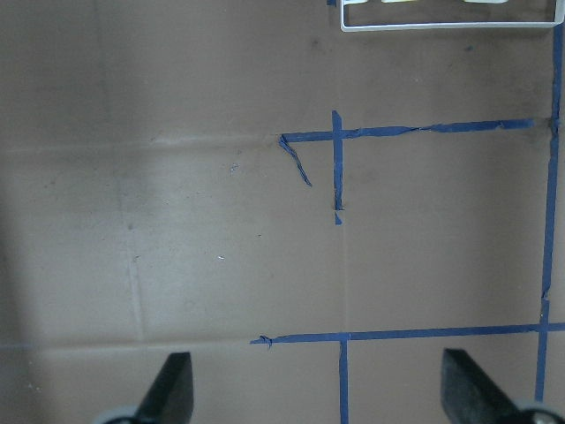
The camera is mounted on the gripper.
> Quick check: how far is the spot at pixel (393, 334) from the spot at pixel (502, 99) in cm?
29.5 cm
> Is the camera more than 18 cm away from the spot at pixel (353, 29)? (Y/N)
Y
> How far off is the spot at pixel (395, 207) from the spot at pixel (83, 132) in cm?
36.4 cm
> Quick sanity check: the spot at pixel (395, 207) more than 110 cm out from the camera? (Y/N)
N
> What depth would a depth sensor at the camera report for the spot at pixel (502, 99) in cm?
44.7 cm
